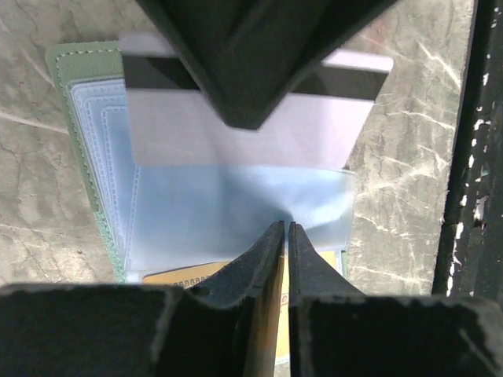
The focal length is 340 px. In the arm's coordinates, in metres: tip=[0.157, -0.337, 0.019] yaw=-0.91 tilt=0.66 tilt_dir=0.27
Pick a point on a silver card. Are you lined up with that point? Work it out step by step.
Silver card: pixel (164, 133)
Where the gripper would land if lowered vertically: (281, 222)
Gap right in the image ≈ -0.045 m
Gap up in the image ≈ 0.044 m
Image right, in the arm's axes = (cos(yaw), sin(yaw)) = (cos(-0.91), sin(-0.91)) = (0.614, -0.790)
Image up, in the arm's axes = (-sin(yaw), cos(yaw)) = (0.790, 0.614)
Move = gap right * image right + gap up * image up = -0.045 * (0.614, -0.790) + 0.044 * (0.790, 0.614) = (0.007, 0.063) m
Target = tip + move = (0.157, -0.337) + (0.007, 0.063) = (0.164, -0.274) m
Length of the move = sqrt(0.007^2 + 0.063^2) = 0.063 m
Lined up (within 0.02 m)? 0.063 >= 0.02, so no
